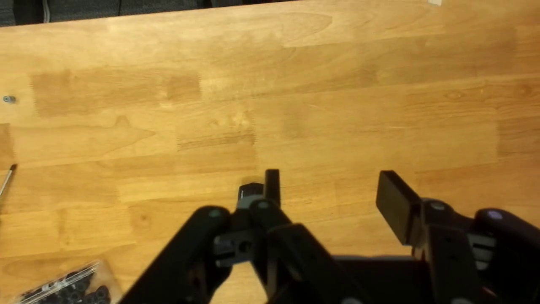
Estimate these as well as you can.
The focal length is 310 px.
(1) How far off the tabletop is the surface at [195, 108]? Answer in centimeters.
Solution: around 0 cm
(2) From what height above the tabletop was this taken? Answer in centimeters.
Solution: around 53 cm
